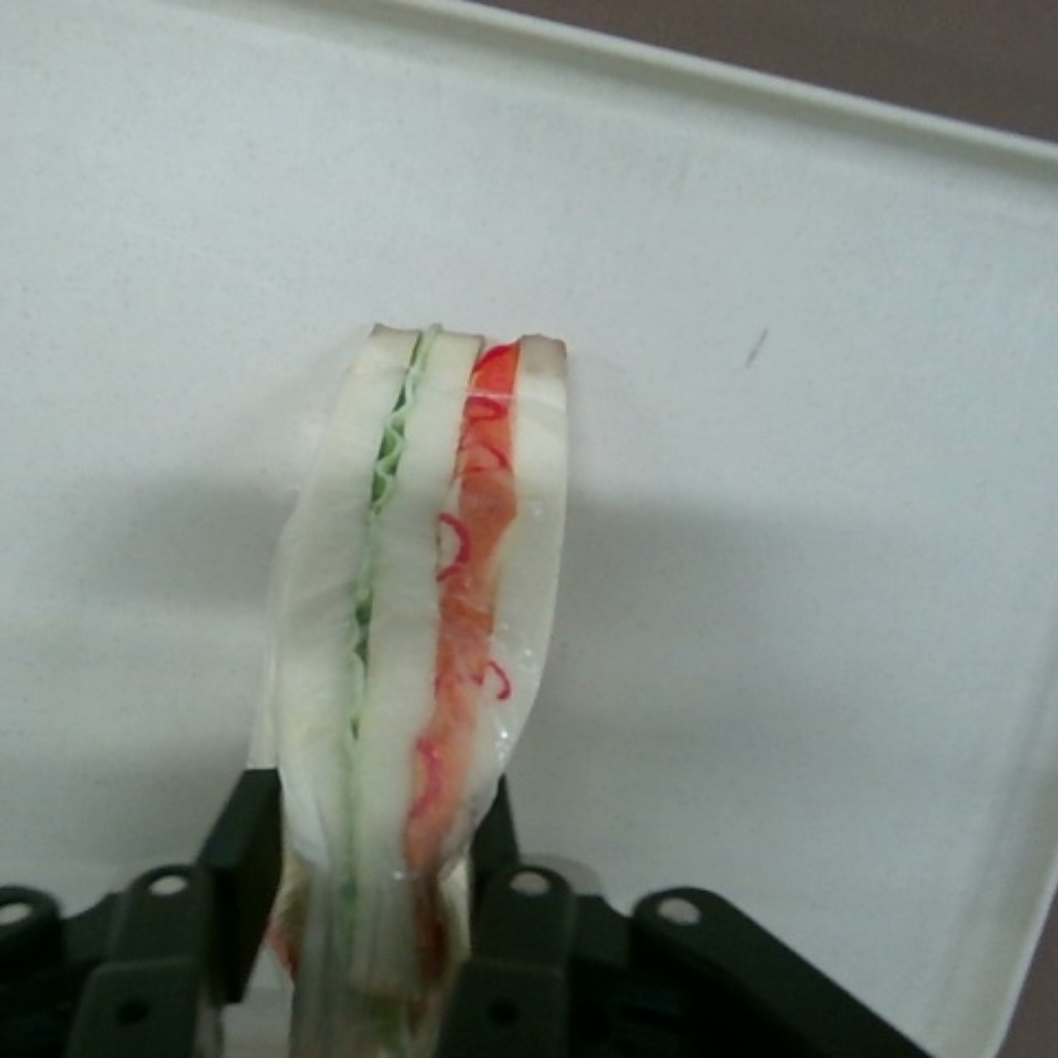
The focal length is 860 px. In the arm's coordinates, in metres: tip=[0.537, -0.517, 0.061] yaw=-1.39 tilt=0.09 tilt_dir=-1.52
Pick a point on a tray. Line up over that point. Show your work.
Tray: at (65, 254)
Going straight down, the gripper lands at: (376, 814)
Error right in the picture: about -0.065 m
Error up in the picture: about 0.111 m
Picture right, in the arm's axes = (cos(yaw), sin(yaw)) = (cos(-1.39), sin(-1.39)) = (0.180, -0.984)
Picture up, in the arm's axes = (-sin(yaw), cos(yaw)) = (0.984, 0.180)
Move = error right * picture right + error up * picture up = -0.065 * (0.180, -0.984) + 0.111 * (0.984, 0.180) = (0.098, 0.084) m
New position = tip + move = (0.537, -0.517) + (0.098, 0.084) = (0.635, -0.433) m
Distance to move = sqrt(0.098^2 + 0.084^2) = 0.129 m
Already lined up (within 0.02 m)? 0.129 >= 0.02, so no
